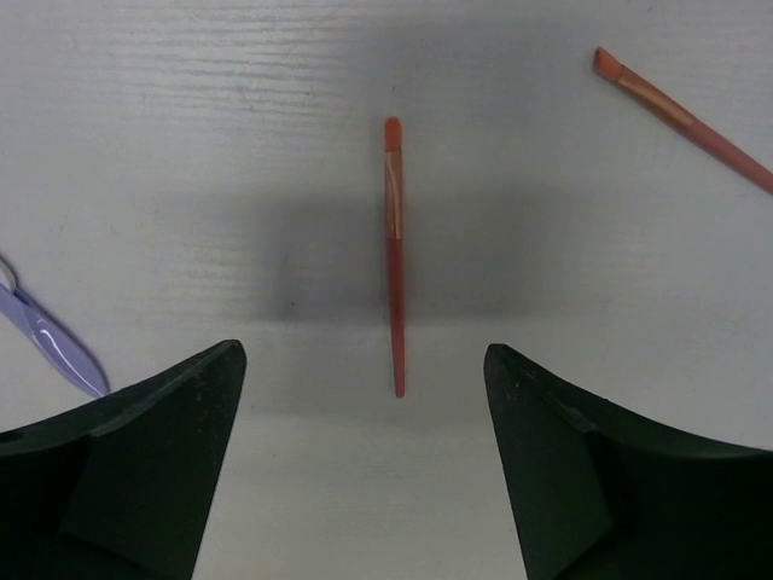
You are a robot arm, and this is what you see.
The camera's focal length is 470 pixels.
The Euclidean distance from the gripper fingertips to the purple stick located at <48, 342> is 12.3 cm.
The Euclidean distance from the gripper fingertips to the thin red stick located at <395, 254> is 3.7 cm.
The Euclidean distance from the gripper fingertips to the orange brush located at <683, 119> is 12.6 cm.
